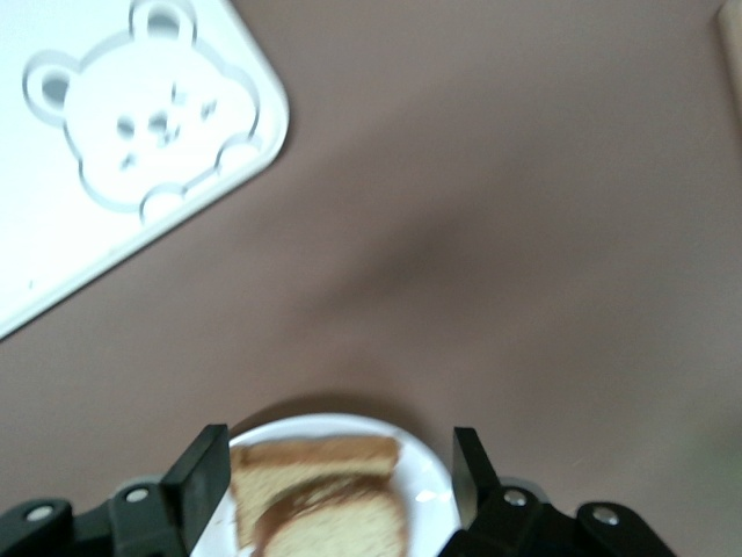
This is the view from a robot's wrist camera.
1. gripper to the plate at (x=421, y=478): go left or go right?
Right.
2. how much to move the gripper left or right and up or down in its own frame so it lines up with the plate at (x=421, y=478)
Right by 1.9 inches / down by 4.2 inches.
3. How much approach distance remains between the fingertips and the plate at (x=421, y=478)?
6.2 inches.
